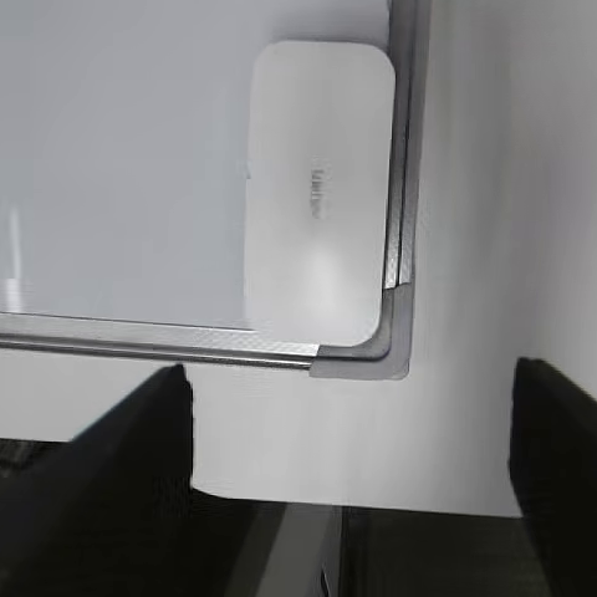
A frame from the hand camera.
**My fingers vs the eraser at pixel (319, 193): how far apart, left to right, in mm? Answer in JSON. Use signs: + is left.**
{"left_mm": 11}

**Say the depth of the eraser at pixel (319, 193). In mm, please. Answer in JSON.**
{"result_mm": 285}

